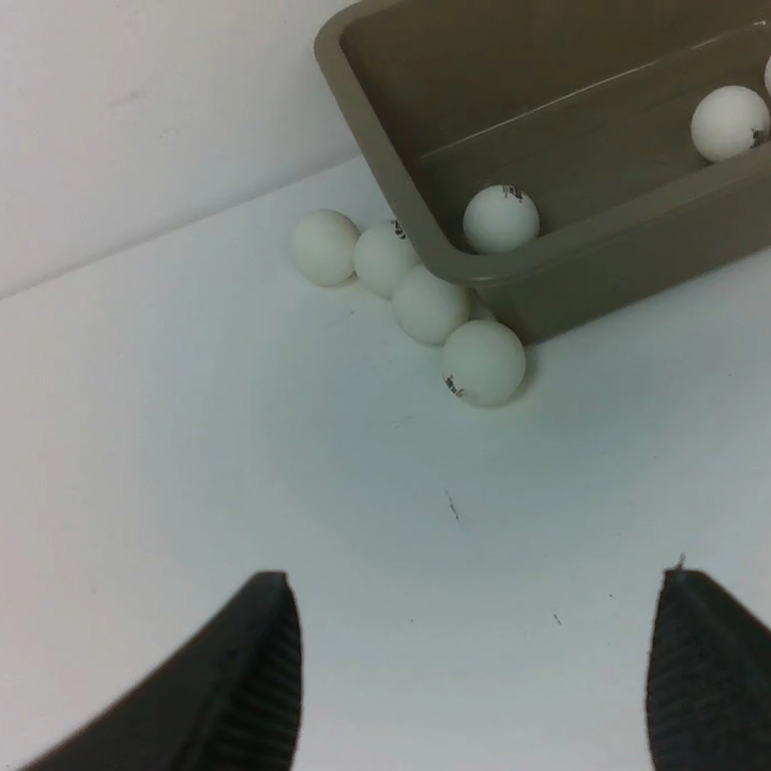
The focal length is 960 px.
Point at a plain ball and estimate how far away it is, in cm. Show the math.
Position in the image: (484, 351)
Opposite edges: (484, 320), (484, 406)
Size in the image = 406 - 320 = 86 px
True size: about 3.9 cm
Depth = focal length * true size / size in the image = 960 * 3.9 / 86 = 43.5 cm
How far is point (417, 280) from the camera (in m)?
0.464
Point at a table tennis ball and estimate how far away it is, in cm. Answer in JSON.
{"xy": [731, 119], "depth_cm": 47.8}
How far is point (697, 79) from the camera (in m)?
0.568
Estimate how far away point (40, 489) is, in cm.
46.8
